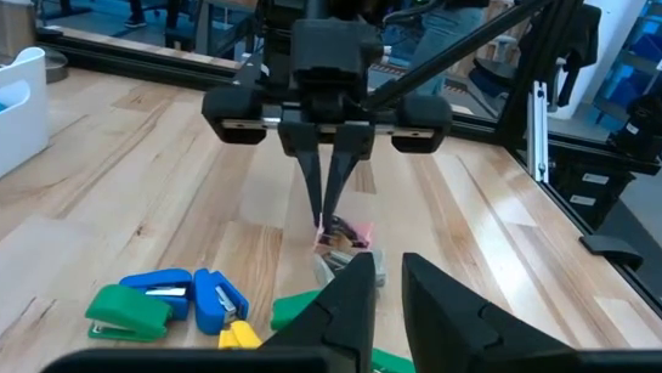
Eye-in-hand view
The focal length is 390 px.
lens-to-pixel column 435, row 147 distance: 332 millimetres
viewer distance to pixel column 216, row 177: 370 millimetres
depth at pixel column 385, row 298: 272 millimetres
